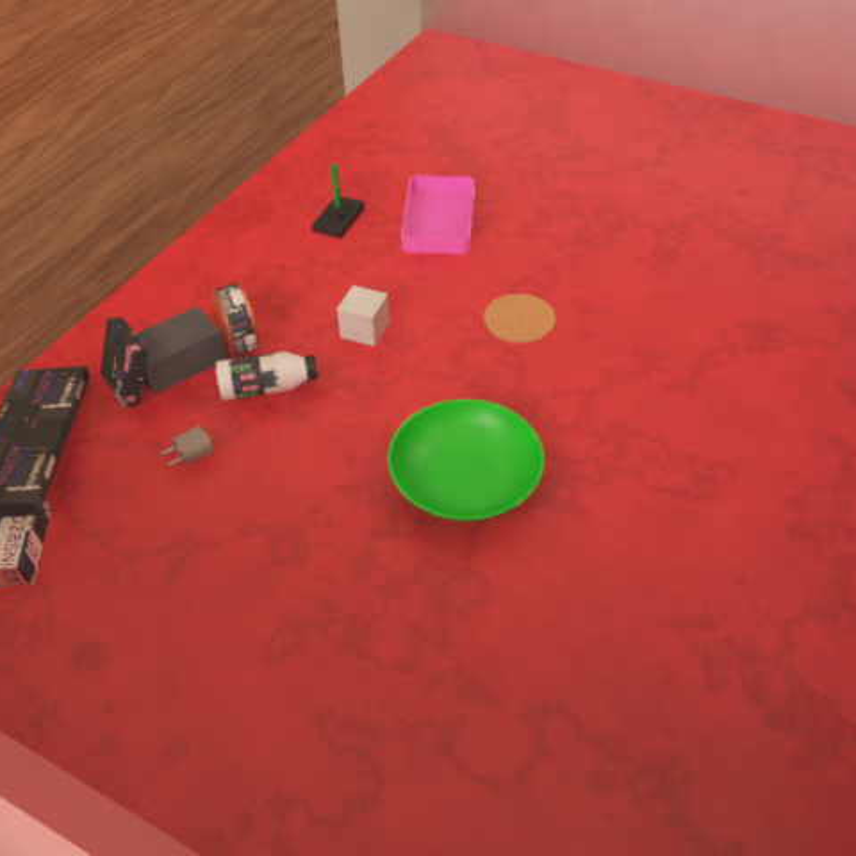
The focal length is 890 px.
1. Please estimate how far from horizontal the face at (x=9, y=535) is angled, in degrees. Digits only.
0
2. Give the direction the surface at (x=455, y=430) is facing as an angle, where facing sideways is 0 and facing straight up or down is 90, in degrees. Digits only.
54
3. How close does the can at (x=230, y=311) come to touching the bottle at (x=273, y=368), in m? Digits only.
0.019
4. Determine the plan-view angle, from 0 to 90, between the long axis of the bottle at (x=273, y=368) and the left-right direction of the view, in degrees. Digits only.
11
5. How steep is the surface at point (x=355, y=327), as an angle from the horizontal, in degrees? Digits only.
90
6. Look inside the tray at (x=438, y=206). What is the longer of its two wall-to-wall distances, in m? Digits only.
0.148
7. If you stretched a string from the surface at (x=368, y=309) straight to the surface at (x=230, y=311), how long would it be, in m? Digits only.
0.165
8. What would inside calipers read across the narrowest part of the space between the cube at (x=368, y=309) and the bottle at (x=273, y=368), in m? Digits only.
0.067
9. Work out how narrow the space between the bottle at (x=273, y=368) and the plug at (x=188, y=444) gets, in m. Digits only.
0.048
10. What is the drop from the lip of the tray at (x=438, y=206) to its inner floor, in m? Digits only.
0.022
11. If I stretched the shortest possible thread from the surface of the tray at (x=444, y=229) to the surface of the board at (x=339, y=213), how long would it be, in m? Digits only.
0.063
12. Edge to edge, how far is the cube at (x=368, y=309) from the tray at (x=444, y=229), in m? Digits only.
0.145
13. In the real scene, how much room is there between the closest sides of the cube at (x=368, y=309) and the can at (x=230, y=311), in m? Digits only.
0.101
